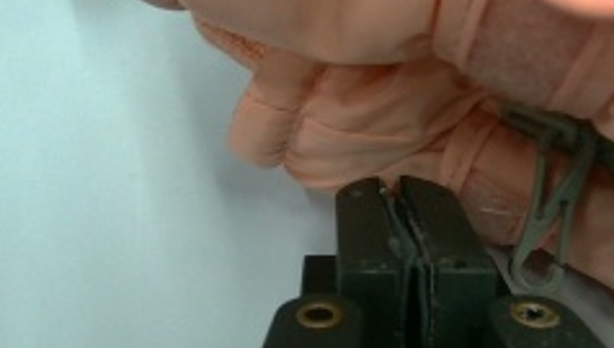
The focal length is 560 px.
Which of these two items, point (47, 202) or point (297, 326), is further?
point (47, 202)

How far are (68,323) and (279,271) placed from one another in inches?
1.89

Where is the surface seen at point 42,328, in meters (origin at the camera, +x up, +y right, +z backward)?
(-0.034, -0.058, -0.126)

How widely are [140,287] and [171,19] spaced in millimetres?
80

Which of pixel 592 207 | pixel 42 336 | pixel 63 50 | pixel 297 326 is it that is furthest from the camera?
pixel 63 50

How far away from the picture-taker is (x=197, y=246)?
0.129 meters

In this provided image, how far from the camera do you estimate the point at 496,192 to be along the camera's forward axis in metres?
0.108

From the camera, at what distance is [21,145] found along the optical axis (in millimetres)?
153

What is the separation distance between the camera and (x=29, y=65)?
0.167 m

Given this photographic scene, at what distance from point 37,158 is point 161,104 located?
1.36 inches

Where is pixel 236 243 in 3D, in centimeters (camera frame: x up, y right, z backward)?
(-1.6, -1.6, -12.8)

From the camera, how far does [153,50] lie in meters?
0.161

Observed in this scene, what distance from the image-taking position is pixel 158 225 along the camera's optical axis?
134mm

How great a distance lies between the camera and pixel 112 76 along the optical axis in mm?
159

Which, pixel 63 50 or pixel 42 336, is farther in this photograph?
pixel 63 50

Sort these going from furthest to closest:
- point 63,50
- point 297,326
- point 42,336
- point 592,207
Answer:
1. point 63,50
2. point 42,336
3. point 592,207
4. point 297,326

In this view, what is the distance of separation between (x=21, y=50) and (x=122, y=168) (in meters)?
0.058

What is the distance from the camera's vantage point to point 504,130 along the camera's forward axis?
0.356ft

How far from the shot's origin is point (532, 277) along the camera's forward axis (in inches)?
3.84

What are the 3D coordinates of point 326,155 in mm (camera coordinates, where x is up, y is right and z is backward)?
(3, 3, -95)

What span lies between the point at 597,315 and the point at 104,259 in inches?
4.27

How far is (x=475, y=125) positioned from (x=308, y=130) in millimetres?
33

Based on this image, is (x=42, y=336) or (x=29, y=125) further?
(x=29, y=125)
